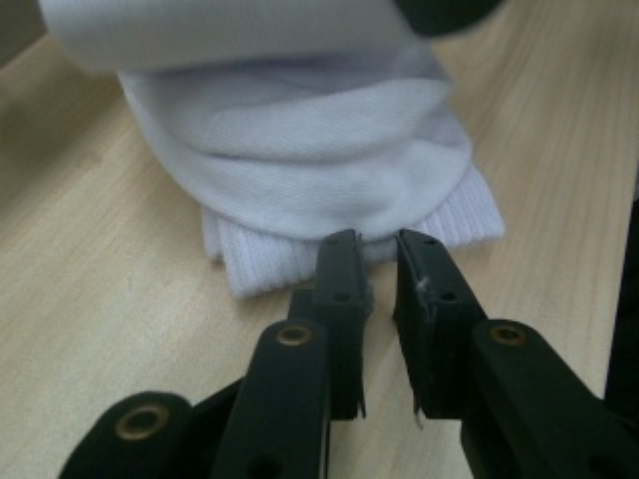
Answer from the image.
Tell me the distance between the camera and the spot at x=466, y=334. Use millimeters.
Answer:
69 mm
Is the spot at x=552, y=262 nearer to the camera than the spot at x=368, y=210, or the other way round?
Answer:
the spot at x=368, y=210
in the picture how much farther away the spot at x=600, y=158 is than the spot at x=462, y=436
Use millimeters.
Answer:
77 mm
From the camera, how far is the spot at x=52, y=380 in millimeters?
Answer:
94 mm
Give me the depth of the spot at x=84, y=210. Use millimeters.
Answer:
109 mm
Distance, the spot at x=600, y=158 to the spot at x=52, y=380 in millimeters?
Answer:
177 mm
